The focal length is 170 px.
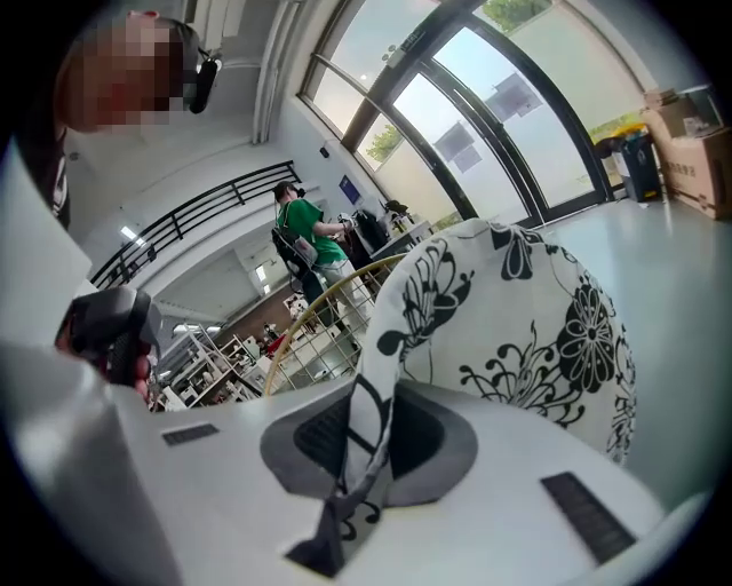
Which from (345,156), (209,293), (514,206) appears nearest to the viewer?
(514,206)

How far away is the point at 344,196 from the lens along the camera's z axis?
9.215ft

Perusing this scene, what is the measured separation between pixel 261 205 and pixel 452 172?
296.8 centimetres

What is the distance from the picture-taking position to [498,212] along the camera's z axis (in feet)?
5.526

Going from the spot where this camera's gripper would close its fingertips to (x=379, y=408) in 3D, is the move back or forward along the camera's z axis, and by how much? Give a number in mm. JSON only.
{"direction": "back", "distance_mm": 34}

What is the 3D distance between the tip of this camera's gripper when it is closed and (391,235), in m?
2.323

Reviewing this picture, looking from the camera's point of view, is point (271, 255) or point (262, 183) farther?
point (271, 255)

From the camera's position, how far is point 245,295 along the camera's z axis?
17.187 feet

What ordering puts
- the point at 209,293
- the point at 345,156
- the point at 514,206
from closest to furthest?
the point at 514,206 < the point at 345,156 < the point at 209,293

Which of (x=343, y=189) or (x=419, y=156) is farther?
(x=343, y=189)

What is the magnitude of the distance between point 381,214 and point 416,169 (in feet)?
2.671

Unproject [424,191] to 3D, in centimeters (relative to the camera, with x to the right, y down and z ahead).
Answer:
(78.0, -140.3, 220.3)

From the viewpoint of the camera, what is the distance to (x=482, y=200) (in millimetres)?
1741

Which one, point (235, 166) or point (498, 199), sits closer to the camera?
point (498, 199)

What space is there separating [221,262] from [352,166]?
325.4cm

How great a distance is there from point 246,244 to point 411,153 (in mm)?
3391

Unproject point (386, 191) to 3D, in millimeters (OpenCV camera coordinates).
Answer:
(264, -1627, 2618)

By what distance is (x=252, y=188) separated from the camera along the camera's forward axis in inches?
106.31

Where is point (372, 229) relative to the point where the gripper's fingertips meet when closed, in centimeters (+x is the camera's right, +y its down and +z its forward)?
(4.2, -97.2, 241.9)

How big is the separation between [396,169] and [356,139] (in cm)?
87.7

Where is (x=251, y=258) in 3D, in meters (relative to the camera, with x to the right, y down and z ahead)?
(-2.949, -0.798, 3.754)

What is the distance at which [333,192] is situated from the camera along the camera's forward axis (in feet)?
9.613

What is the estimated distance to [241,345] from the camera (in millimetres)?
4778

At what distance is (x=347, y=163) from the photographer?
2.378 m

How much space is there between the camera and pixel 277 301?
561.7cm

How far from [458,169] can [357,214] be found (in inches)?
62.64

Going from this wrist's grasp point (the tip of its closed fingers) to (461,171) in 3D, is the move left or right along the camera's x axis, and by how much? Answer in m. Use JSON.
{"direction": "right", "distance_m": 1.106}
